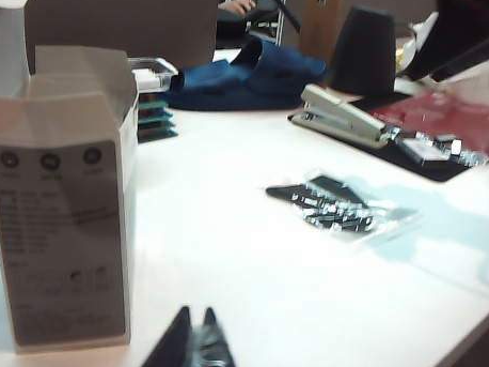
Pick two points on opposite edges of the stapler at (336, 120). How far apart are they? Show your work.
True span ≈ 14.4 cm
Opposite edges: (306, 104), (384, 145)
Apparent span = √((384 − 306)² + (145 − 104)²) = 88 px
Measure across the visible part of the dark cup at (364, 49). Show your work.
True span ≈ 17.3 cm
Opposite edges: (358, 93), (370, 8)
Apparent span = √((370 − 358)² + (93 − 8)²) = 86 px
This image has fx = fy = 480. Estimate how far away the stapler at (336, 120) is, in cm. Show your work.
Distance from the camera = focal length × true span / apparent span = 480 × 14.4 / 88 = 78.5 cm
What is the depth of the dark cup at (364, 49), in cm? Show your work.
Distance from the camera = focal length × true span / apparent span = 480 × 17.3 / 86 = 96.6 cm
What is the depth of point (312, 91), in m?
0.79
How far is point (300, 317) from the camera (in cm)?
39.6
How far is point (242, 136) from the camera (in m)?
0.75
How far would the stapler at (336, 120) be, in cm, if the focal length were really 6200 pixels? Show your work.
Distance from the camera = focal length × true span / apparent span = 6200 × 14.4 / 88 = 1014.5 cm
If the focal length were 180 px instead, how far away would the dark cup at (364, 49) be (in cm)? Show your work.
Distance from the camera = focal length × true span / apparent span = 180 × 17.3 / 86 = 36.2 cm
